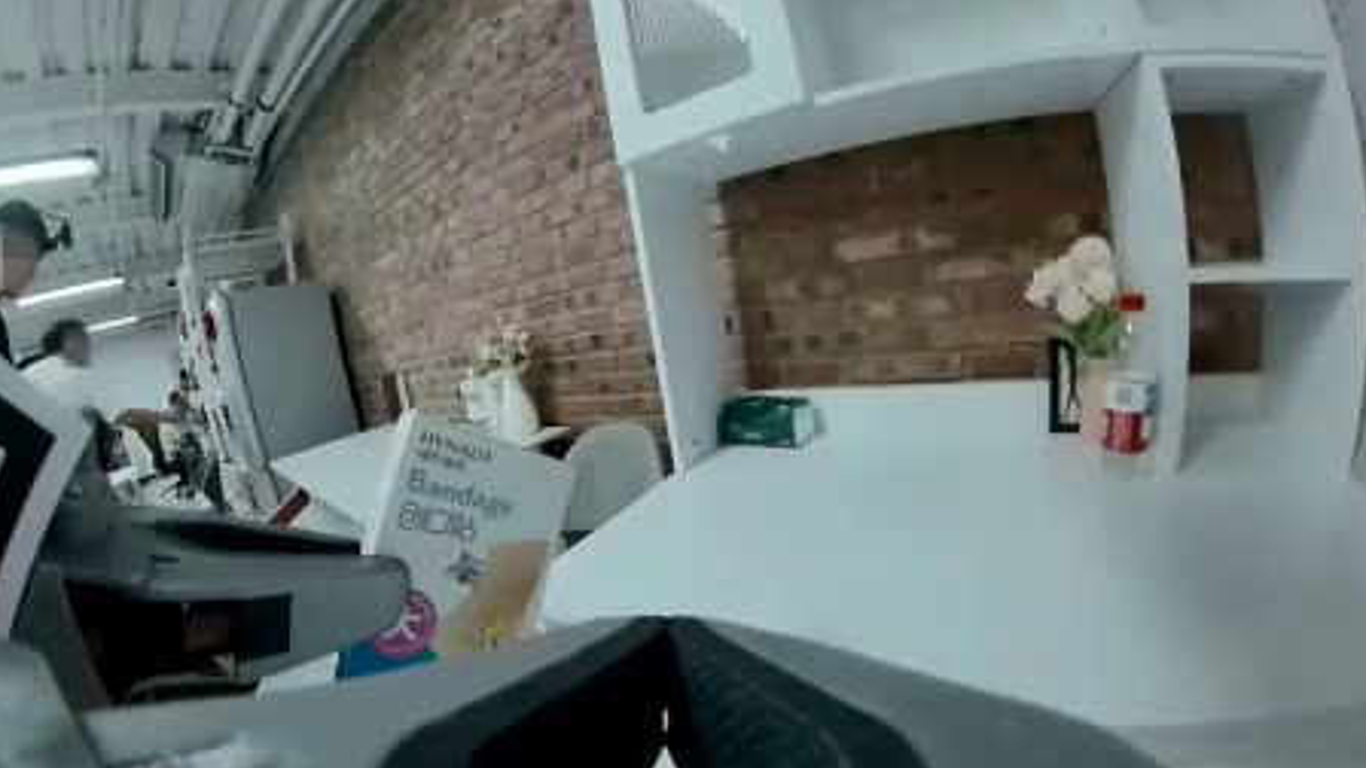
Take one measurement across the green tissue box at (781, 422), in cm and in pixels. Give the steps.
Actual size ≈ 18.3 cm
Opposite edges: (721, 422), (818, 422)
Size in pixels = 818 − 721 = 97 px
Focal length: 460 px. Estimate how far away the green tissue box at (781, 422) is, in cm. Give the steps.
Depth = focal length × actual size / size in pixels = 460 × 18.3 / 97 = 86.8 cm
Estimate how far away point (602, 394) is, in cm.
127.4
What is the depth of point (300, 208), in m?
2.207
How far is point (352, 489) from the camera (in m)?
1.059
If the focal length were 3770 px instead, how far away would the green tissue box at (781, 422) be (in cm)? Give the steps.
Depth = focal length × actual size / size in pixels = 3770 × 18.3 / 97 = 711.2 cm
